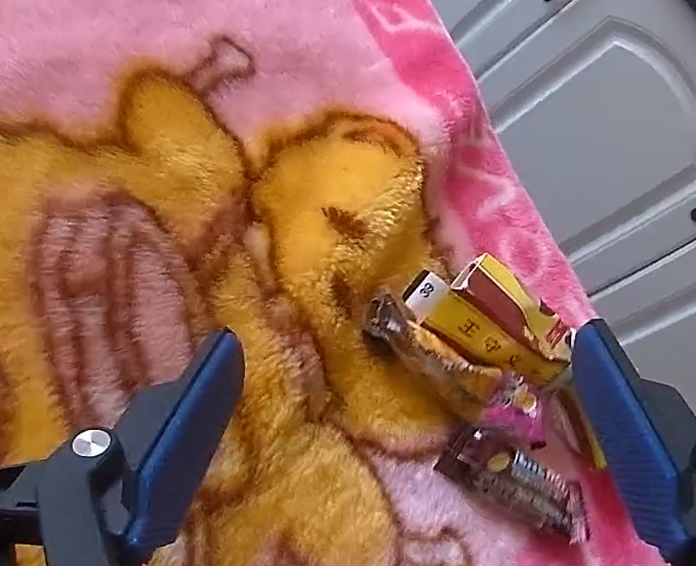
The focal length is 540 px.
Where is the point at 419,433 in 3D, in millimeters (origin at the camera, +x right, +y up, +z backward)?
(25, -54, -186)

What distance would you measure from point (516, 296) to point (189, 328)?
0.125 metres

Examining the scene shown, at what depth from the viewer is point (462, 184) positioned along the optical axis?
26.5 centimetres

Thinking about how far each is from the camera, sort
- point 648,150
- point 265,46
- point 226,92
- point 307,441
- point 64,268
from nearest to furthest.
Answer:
1. point 64,268
2. point 307,441
3. point 226,92
4. point 265,46
5. point 648,150

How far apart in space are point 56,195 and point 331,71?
146 millimetres

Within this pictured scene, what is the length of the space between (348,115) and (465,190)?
7.4 centimetres

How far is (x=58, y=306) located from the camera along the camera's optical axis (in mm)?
131

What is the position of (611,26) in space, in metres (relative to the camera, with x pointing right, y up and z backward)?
(0.369, 0.354, -0.626)

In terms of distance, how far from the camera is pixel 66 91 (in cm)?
15.2

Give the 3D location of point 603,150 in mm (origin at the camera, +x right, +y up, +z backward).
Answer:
(369, 185, -698)

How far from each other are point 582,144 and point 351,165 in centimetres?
63.2

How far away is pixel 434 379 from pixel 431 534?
5.6cm

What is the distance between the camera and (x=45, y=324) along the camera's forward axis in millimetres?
127

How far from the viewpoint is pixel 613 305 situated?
758mm

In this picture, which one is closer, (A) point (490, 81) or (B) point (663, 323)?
(B) point (663, 323)

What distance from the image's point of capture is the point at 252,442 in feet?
0.491

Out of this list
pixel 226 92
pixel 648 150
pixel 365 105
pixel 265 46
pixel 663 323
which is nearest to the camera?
pixel 226 92

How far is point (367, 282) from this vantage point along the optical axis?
0.193 metres

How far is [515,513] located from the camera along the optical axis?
19.2 cm

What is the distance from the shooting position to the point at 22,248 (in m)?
0.129

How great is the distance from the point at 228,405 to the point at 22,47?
0.137 m

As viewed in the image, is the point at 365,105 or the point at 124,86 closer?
the point at 124,86

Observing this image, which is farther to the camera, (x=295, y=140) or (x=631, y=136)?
(x=631, y=136)
